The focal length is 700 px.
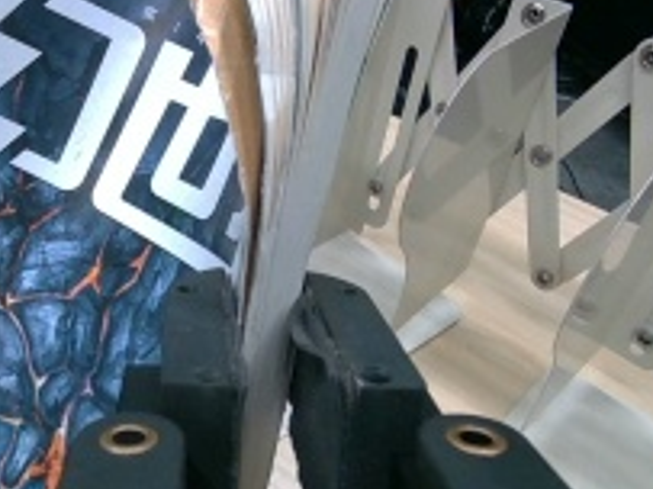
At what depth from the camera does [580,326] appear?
324 millimetres

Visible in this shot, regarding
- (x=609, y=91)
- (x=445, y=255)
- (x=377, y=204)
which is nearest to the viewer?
(x=609, y=91)

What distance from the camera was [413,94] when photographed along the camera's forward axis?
0.357 meters

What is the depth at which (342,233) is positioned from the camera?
1.371ft

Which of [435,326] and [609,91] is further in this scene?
[435,326]

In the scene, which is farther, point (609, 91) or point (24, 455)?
point (609, 91)

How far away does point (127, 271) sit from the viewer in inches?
5.92

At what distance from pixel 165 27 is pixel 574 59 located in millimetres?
2193

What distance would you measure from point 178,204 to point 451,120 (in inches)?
5.50

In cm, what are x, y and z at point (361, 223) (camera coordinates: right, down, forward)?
(1.8, -1.2, 41.2)

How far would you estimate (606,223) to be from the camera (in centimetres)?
33.0

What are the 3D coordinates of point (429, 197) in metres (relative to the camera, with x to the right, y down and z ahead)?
(0.038, -0.018, 0.281)

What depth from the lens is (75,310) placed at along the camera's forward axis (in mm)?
150

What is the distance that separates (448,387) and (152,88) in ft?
0.764

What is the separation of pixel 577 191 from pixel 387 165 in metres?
1.566

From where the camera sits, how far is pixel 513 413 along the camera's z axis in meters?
0.331

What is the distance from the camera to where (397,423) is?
0.078m

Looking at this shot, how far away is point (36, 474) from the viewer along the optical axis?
147 mm

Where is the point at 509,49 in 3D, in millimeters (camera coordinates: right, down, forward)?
(64, -70, 273)

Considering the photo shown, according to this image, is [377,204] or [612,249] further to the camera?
[377,204]

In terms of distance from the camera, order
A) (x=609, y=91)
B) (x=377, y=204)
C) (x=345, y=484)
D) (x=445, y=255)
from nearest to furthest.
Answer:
(x=345, y=484) → (x=609, y=91) → (x=445, y=255) → (x=377, y=204)

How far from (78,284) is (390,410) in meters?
0.096
